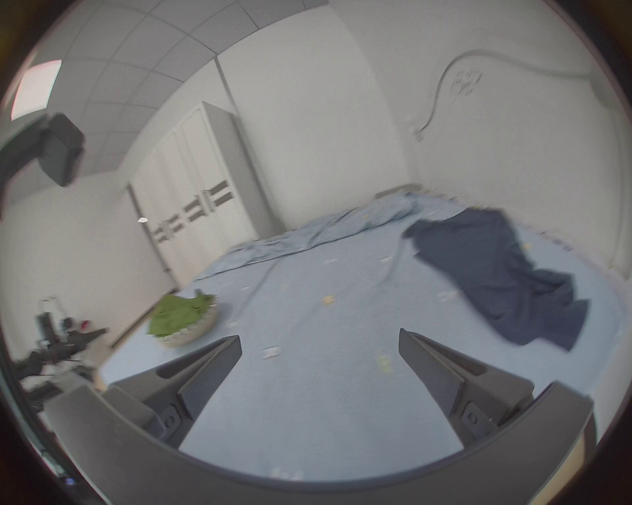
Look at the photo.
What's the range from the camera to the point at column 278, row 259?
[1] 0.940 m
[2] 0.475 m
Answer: 1
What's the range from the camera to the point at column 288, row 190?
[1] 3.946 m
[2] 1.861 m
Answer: 2
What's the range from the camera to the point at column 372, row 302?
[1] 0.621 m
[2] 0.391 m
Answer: 2
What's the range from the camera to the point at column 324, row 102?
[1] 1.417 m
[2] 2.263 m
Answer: 1
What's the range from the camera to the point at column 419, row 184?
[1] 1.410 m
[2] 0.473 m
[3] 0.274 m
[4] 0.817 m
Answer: 1
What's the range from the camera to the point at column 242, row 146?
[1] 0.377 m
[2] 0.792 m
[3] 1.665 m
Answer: 3
